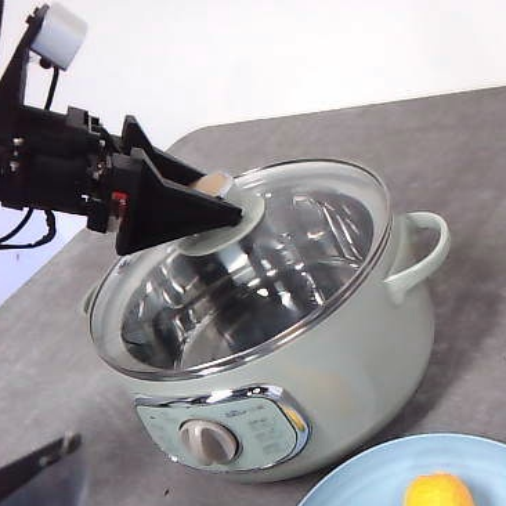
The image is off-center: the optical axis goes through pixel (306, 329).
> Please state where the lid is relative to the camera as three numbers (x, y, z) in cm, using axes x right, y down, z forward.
(-9.2, -2.2, 53.7)
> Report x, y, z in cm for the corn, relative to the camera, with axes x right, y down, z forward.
(7.6, 10.1, 35.9)
